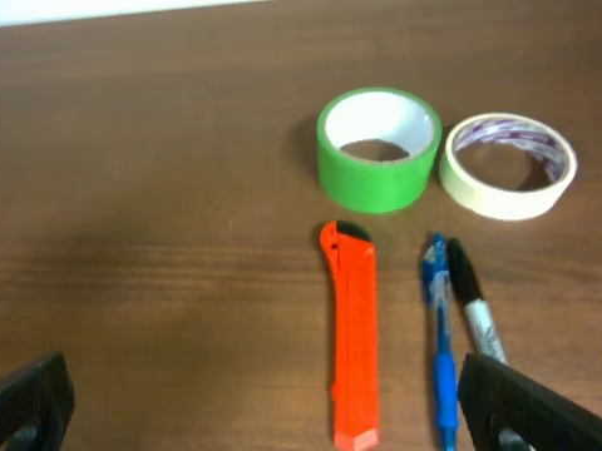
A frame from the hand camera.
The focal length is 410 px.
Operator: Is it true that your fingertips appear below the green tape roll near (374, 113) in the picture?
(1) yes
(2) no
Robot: 1
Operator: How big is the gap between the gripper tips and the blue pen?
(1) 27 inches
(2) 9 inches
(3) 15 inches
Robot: 2
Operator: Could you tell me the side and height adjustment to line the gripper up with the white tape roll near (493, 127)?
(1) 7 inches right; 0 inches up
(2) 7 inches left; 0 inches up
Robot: 1
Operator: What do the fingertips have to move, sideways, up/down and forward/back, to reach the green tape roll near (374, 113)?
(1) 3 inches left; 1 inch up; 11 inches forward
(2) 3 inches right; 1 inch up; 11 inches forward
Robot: 2
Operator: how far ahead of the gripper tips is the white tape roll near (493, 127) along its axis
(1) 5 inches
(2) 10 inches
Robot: 2
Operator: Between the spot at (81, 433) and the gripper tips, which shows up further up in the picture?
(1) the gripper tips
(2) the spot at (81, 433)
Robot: 1
